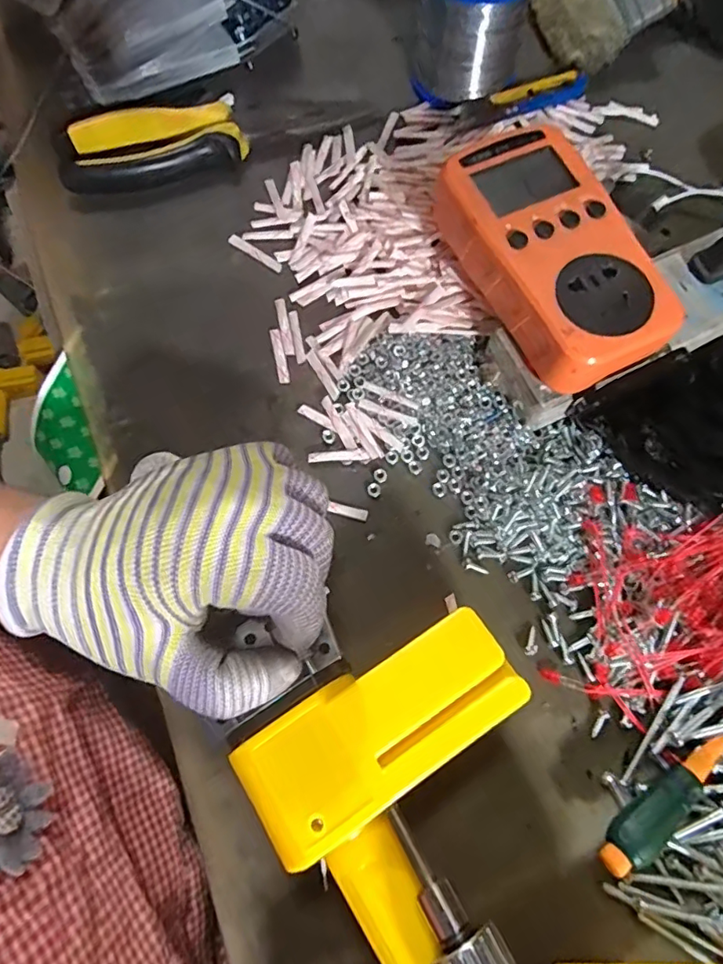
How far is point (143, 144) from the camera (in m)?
0.301
